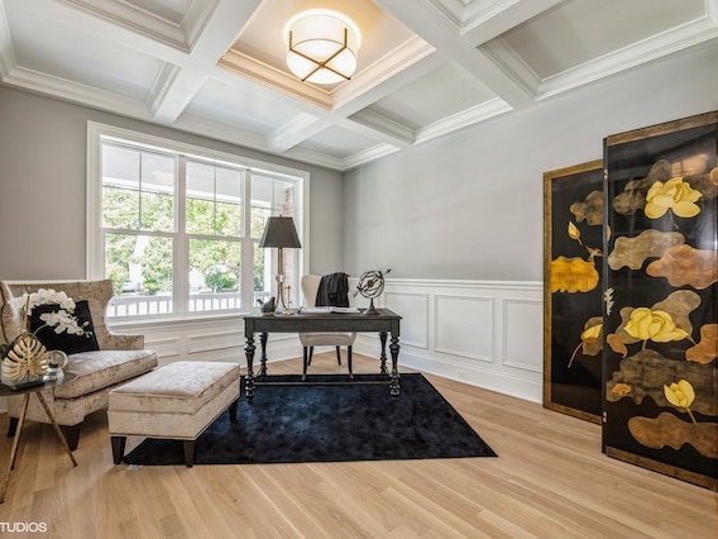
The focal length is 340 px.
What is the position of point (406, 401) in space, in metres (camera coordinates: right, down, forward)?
(0.41, 1.15, 3.02)

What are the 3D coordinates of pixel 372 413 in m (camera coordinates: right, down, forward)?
(0.10, 1.15, 2.76)

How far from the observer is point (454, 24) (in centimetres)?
211

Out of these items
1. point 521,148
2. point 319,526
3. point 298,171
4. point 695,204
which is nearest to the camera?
point 319,526

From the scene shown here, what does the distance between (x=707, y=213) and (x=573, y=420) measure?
1.68 metres

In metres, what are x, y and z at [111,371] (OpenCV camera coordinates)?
(-1.71, 0.70, 2.30)

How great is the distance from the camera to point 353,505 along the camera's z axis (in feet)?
5.53

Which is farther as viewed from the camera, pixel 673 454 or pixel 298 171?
pixel 298 171

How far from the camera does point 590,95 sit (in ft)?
9.34

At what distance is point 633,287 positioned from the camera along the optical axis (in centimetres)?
218

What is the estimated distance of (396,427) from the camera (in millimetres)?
2534

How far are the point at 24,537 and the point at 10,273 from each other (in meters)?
2.21

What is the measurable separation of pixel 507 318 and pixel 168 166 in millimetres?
3795

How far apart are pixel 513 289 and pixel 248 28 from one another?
2.98m

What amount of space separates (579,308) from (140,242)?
408cm

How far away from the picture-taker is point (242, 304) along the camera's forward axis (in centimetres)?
415

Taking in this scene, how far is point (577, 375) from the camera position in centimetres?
280

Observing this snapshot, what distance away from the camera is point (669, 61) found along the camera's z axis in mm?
2478

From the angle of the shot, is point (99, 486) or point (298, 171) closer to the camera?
point (99, 486)

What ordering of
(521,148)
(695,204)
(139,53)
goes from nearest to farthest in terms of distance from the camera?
(695,204)
(139,53)
(521,148)

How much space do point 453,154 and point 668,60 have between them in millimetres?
1742

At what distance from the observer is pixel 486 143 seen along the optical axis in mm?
3505

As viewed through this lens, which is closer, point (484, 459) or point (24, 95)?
point (484, 459)
